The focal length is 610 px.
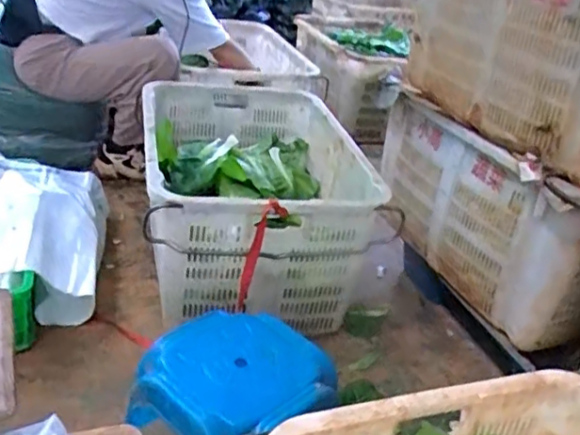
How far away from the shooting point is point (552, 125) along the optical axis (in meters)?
1.045

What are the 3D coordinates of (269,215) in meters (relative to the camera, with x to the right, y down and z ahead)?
(-0.037, -0.004, 1.134)

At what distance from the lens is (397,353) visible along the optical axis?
4.230 feet

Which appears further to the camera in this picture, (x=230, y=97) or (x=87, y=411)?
(x=230, y=97)

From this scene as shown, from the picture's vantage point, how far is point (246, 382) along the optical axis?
860 millimetres

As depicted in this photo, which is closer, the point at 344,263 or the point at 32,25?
the point at 344,263

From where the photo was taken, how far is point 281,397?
84.7 cm

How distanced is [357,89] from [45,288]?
1380 mm

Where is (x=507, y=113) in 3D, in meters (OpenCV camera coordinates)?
(0.416, -0.199, 1.170)

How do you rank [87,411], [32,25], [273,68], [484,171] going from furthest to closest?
[273,68], [32,25], [484,171], [87,411]

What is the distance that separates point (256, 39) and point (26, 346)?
1501 mm

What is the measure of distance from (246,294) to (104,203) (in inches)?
23.54

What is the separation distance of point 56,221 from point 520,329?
978 millimetres

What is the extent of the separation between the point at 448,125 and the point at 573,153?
263 mm

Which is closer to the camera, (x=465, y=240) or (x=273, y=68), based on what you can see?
(x=465, y=240)

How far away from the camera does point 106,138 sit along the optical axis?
1.839 meters

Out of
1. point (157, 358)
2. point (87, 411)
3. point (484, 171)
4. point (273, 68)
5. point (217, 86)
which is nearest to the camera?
point (157, 358)

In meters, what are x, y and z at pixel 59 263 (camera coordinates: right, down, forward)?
(-0.465, 0.092, 1.237)

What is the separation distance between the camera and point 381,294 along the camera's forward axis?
1.600m

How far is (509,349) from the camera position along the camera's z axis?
3.943ft

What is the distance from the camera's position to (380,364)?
49.68 inches

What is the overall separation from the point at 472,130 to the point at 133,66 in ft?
2.991

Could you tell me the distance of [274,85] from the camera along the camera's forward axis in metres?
1.775
